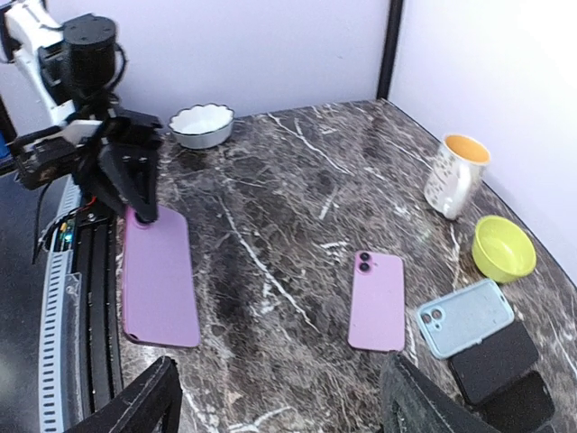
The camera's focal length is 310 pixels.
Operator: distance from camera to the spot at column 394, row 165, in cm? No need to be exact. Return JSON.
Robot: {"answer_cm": 58}
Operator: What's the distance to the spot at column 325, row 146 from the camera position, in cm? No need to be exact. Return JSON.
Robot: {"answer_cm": 62}
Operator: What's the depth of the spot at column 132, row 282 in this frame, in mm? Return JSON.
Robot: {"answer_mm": 217}
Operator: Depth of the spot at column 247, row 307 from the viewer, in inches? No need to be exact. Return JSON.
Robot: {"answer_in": 15}
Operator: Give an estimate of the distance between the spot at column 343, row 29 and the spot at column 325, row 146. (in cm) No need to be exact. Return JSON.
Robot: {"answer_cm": 35}
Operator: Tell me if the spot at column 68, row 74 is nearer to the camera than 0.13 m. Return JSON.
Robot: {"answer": false}
